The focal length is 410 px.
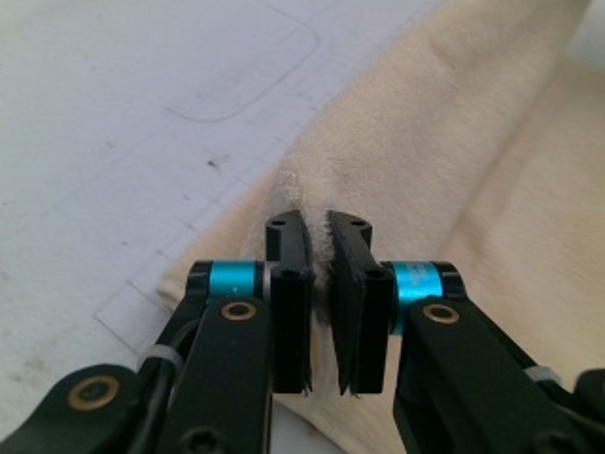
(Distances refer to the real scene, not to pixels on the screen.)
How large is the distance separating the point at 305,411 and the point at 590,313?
0.486ft

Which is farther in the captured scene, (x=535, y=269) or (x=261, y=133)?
(x=261, y=133)

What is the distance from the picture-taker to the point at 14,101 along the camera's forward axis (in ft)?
0.74

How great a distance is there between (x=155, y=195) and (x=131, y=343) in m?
0.08

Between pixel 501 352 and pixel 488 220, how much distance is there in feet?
0.57

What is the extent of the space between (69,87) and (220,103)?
9.2 centimetres

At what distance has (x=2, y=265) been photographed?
168 millimetres

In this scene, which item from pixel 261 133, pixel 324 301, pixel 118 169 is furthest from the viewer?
pixel 261 133

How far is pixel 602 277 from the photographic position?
8.61 inches

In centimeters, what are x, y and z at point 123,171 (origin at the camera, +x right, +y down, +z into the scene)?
(-9.4, -2.9, 20.9)

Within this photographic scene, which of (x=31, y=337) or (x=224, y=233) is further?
(x=224, y=233)

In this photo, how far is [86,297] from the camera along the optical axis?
0.549 ft

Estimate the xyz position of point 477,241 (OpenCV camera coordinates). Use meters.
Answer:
(0.088, 0.007, 0.214)

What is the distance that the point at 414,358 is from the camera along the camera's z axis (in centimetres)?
7.2

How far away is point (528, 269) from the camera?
0.21m

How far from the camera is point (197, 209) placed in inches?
8.01

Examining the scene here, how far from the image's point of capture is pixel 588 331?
0.20 meters

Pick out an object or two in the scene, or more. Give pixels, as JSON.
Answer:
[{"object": "towel", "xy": [443, 171]}]
